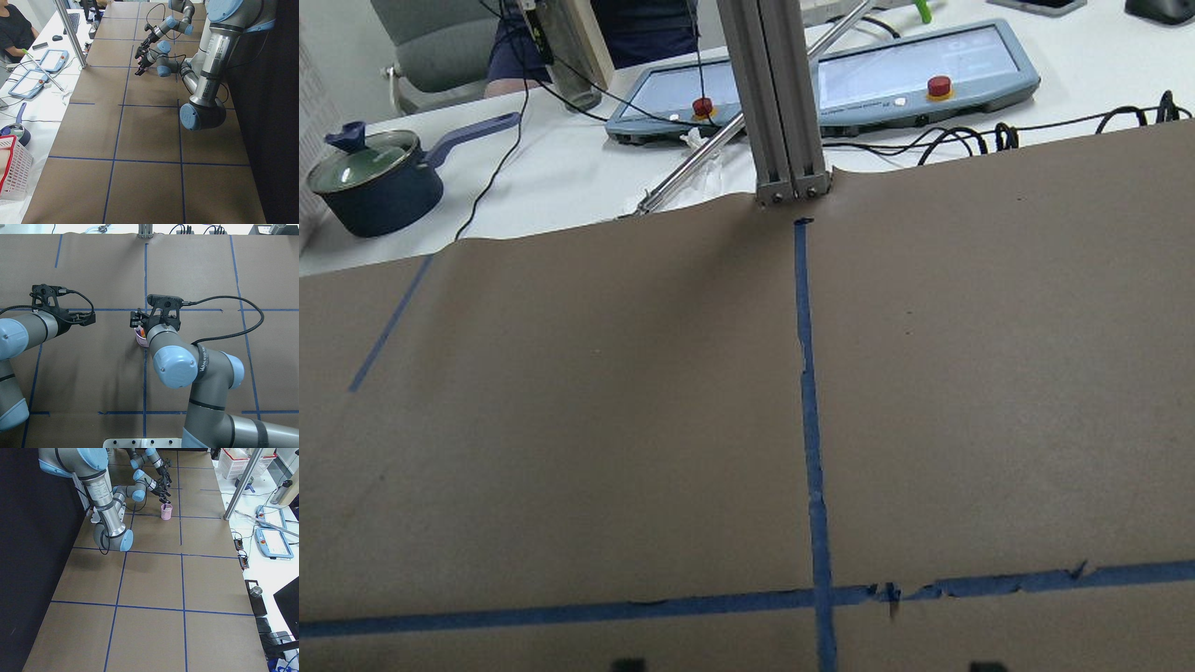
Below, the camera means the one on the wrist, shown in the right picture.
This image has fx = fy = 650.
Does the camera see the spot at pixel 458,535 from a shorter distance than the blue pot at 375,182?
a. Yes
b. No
a
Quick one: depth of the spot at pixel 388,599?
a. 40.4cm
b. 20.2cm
a
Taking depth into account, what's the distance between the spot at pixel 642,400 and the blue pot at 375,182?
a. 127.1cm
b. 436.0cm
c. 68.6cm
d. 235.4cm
c
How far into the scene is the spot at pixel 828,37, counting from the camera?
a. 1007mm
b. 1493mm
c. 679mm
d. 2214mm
a
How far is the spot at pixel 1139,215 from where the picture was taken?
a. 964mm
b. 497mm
b
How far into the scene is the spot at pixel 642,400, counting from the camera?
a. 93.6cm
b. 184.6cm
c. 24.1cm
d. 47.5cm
d
